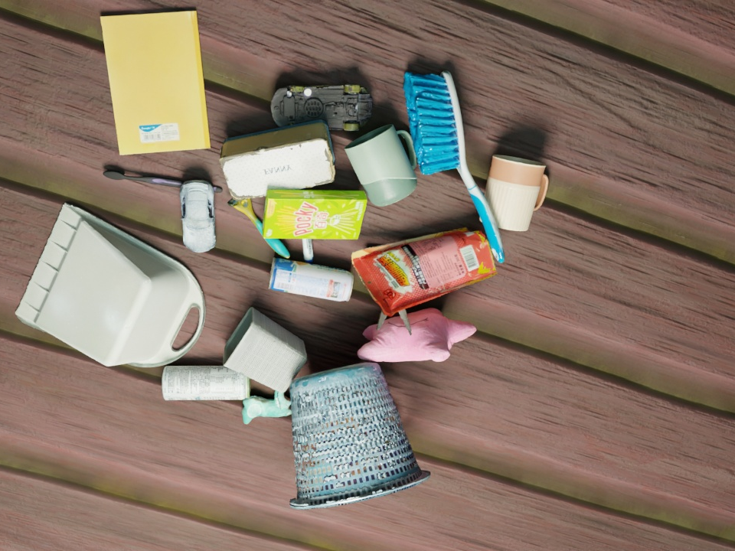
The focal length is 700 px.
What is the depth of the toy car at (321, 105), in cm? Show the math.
Endpoints: (270, 107), (371, 107)
True size ≈ 15.6 cm
Size in pixels = 371 - 270 = 101 px
Depth = focal length * true size / size in pixels = 700 * 15.6 / 101 = 108.1 cm
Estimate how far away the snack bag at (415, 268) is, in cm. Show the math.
Endpoints: (366, 288), (488, 241)
True size ≈ 20.8 cm
Size in pixels = sqrt((488 - 366)^2 + (288 - 241)^2) = 131 px
Depth = focal length * true size / size in pixels = 700 * 20.8 / 131 = 111.1 cm
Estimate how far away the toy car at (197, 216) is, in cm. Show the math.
Endpoints: (197, 180), (198, 253)
True size ≈ 11.7 cm
Size in pixels = sqrt((198 - 197)^2 + (253 - 180)^2) = 73 px
Depth = focal length * true size / size in pixels = 700 * 11.7 / 73 = 112.2 cm
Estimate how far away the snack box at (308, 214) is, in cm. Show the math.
Endpoints: (264, 213), (364, 215)
True size ≈ 15.8 cm
Size in pixels = sqrt((364 - 264)^2 + (215 - 213)^2) = 100 px
Depth = focal length * true size / size in pixels = 700 * 15.8 / 100 = 110.6 cm
